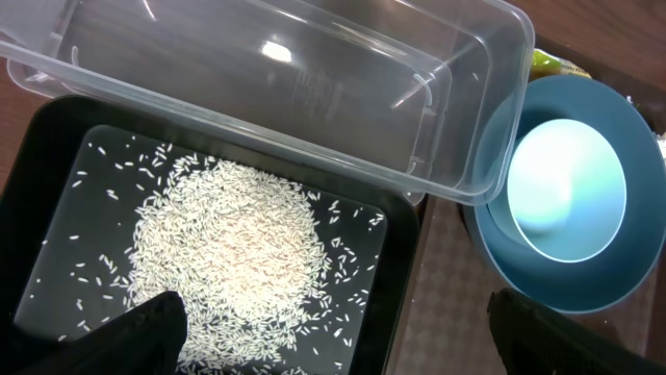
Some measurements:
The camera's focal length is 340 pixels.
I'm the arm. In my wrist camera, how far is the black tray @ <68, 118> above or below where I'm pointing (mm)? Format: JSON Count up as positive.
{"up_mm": 13}
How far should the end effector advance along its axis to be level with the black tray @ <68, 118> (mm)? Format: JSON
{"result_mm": 160}
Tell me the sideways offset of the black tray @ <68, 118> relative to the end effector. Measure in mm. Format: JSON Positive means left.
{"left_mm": 187}
